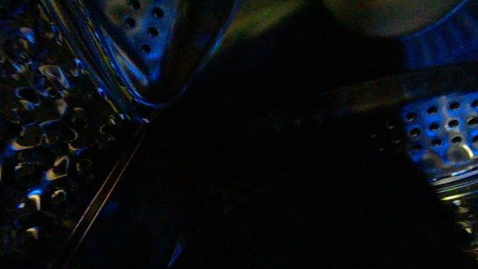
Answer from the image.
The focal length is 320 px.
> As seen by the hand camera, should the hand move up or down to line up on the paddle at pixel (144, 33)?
up
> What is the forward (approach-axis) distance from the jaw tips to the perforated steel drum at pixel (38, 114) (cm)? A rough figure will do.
15 cm
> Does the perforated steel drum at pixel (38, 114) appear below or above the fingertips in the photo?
above
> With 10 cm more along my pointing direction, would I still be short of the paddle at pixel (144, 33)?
yes
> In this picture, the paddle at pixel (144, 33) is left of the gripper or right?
left
